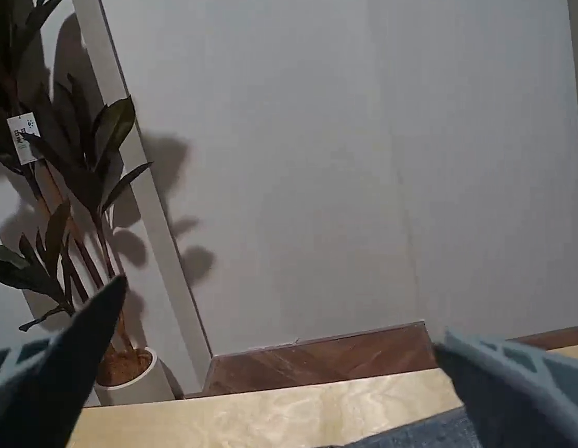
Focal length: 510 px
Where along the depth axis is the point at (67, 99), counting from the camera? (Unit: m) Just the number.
1.34
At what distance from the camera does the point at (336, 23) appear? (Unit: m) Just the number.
1.46
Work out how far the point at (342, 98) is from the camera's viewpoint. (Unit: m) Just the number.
1.55
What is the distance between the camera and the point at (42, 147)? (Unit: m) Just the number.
1.29
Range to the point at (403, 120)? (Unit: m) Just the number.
1.38
